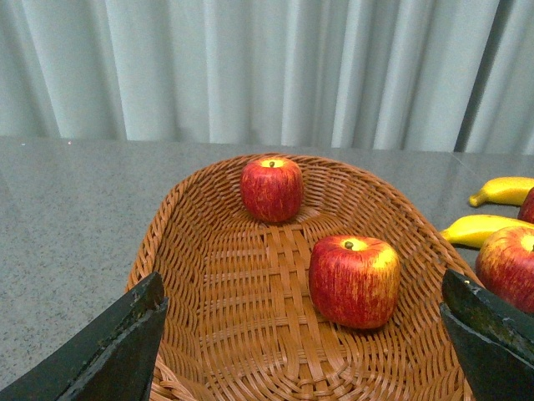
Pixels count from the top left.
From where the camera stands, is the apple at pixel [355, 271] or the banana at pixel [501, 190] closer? The apple.
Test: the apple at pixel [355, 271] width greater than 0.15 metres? No.
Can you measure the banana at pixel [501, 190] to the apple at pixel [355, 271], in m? 0.358 metres.
